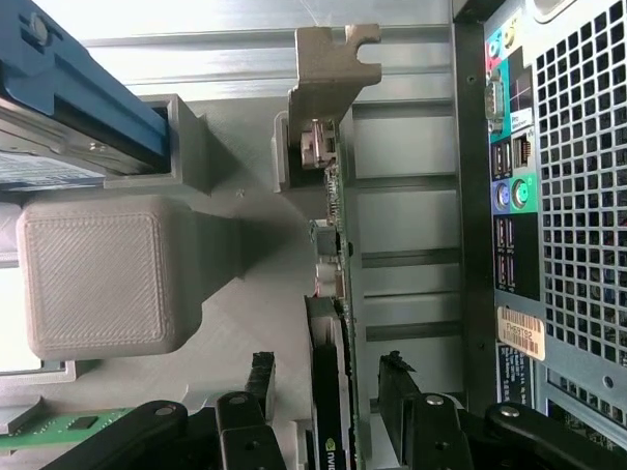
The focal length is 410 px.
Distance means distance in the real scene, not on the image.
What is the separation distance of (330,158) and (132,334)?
8.4cm

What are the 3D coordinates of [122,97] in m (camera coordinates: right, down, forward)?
(-0.060, -0.043, 0.127)

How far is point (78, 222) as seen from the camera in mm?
69

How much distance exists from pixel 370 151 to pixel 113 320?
172mm

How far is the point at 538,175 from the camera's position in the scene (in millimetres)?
164

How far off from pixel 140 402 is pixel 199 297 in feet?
0.52

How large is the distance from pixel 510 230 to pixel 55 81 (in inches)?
7.12

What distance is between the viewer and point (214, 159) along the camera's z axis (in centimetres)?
21.0

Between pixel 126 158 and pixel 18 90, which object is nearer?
pixel 18 90

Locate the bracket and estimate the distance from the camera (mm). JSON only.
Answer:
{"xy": [332, 70], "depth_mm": 90}

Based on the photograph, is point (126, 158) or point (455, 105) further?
point (455, 105)

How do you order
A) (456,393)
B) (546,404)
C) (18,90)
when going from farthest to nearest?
(456,393) > (546,404) > (18,90)

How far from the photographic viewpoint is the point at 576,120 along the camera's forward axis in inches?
5.56

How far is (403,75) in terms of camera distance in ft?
0.72

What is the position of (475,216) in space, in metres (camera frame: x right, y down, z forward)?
(0.080, -0.009, 0.203)

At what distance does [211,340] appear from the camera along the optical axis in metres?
0.21

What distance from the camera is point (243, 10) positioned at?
0.21m

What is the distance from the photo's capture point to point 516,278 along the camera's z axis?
183 mm
